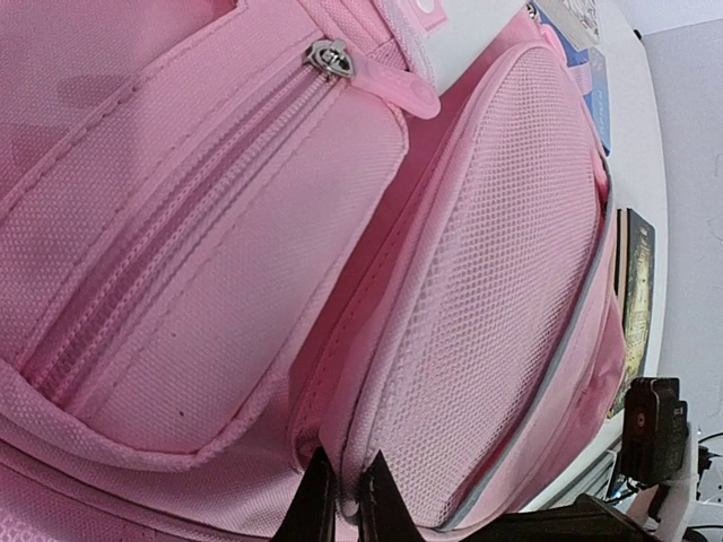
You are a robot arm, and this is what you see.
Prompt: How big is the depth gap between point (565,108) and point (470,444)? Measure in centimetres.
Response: 3.6 centimeters

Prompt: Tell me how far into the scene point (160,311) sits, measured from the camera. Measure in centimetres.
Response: 8.8 centimeters

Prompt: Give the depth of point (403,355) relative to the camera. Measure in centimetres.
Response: 9.3 centimeters

